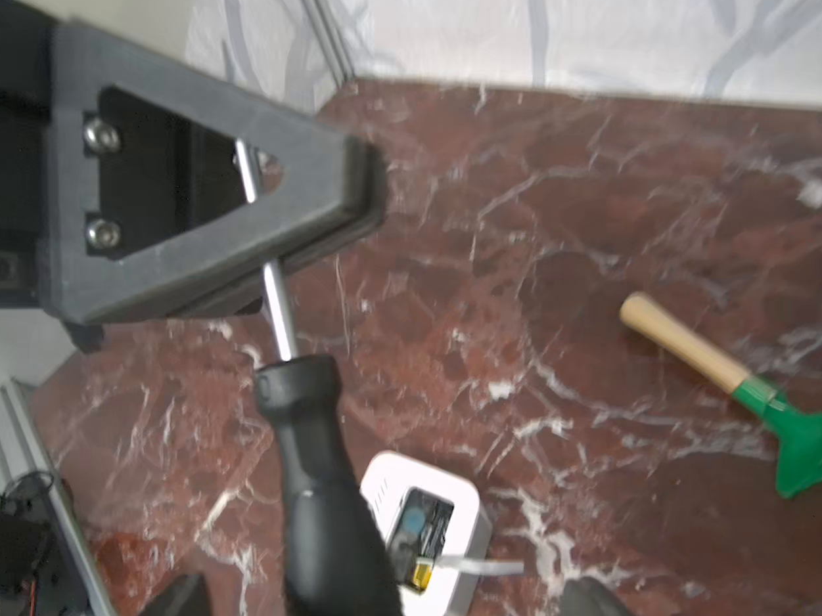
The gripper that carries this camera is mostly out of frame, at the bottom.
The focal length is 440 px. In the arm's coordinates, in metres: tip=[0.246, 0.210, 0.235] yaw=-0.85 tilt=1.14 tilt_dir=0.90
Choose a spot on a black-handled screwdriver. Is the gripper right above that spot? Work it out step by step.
Black-handled screwdriver: pixel (310, 462)
Going straight down, the gripper lands at: (383, 593)
Error right in the image: about -0.009 m
Error up in the image: about 0.020 m
Image right, in the arm's axes = (cos(yaw), sin(yaw)) = (cos(-0.85), sin(-0.85)) = (0.660, -0.751)
Image up, in the arm's axes = (-sin(yaw), cos(yaw)) = (0.751, 0.660)
Move = error right * image right + error up * image up = -0.009 * (0.660, -0.751) + 0.020 * (0.751, 0.660) = (0.009, 0.020) m
Target = tip + move = (0.246, 0.210) + (0.009, 0.020) = (0.255, 0.230) m
Distance to move = sqrt(0.009^2 + 0.020^2) = 0.022 m
Lined up (within 0.02 m)? 0.022 >= 0.02, so no
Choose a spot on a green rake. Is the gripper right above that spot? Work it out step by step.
Green rake: pixel (789, 436)
Going straight down, the gripper lands at: (383, 593)
Error right in the image: about 0.183 m
Error up in the image: about 0.105 m
Image right, in the arm's axes = (cos(yaw), sin(yaw)) = (cos(-0.85), sin(-0.85)) = (0.660, -0.751)
Image up, in the arm's axes = (-sin(yaw), cos(yaw)) = (0.751, 0.660)
Move = error right * image right + error up * image up = 0.183 * (0.660, -0.751) + 0.105 * (0.751, 0.660) = (0.200, -0.068) m
Target = tip + move = (0.246, 0.210) + (0.200, -0.068) = (0.446, 0.142) m
Distance to move = sqrt(0.200^2 + (-0.068)^2) = 0.211 m
Lined up (within 0.02 m)? 0.211 >= 0.02, so no
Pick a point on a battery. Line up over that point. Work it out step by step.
Battery: pixel (428, 536)
Going straight down, the gripper lands at: (383, 593)
Error right in the image: about -0.044 m (as if seen from straight overhead; perspective puts the point's pixel right of the landing spot)
Error up in the image: about 0.063 m
Image right, in the arm's axes = (cos(yaw), sin(yaw)) = (cos(-0.85), sin(-0.85)) = (0.660, -0.751)
Image up, in the arm's axes = (-sin(yaw), cos(yaw)) = (0.751, 0.660)
Move = error right * image right + error up * image up = -0.044 * (0.660, -0.751) + 0.063 * (0.751, 0.660) = (0.018, 0.075) m
Target = tip + move = (0.246, 0.210) + (0.018, 0.075) = (0.264, 0.285) m
Distance to move = sqrt(0.018^2 + 0.075^2) = 0.077 m
Lined up before the move (within 0.02 m)? 0.077 >= 0.02, so no
